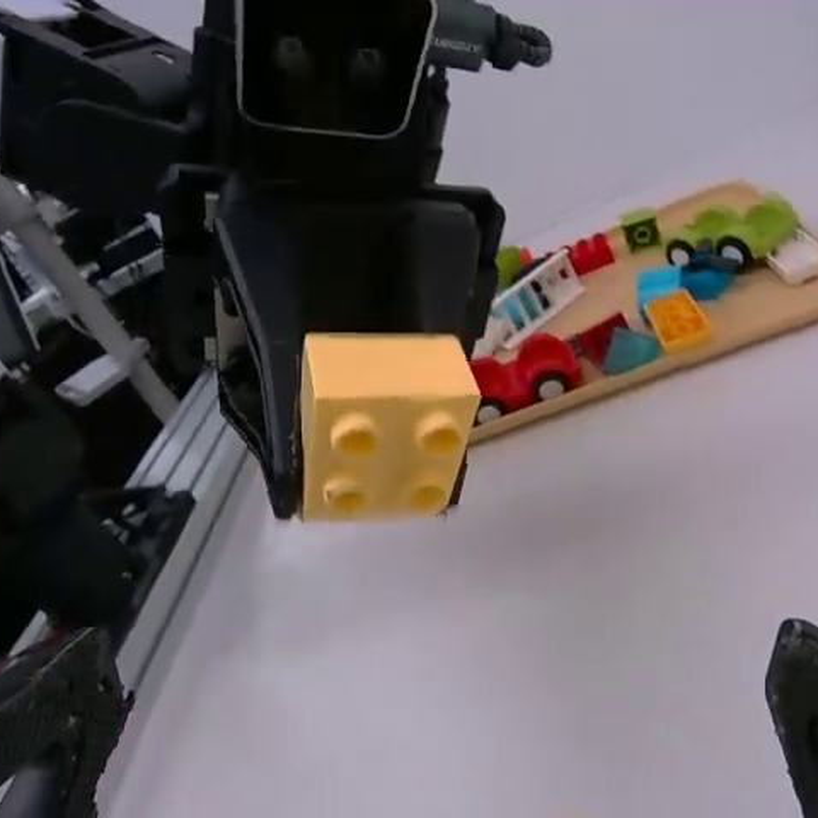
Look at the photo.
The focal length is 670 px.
What distance along the pointing axis separates the jaws from the orange block @ column 680, row 321? Give it in metres. Just the number. -> 0.362
What distance along the pointing axis separates the jaws from the yellow block @ column 385, row 426? Give it in metres. Just the number. -> 0.041
Compared with the jaws, is the yellow block @ column 385, row 426 on the left or the right? -> left
I'm aiming for the orange block @ column 680, row 321: left or right from here? -> right
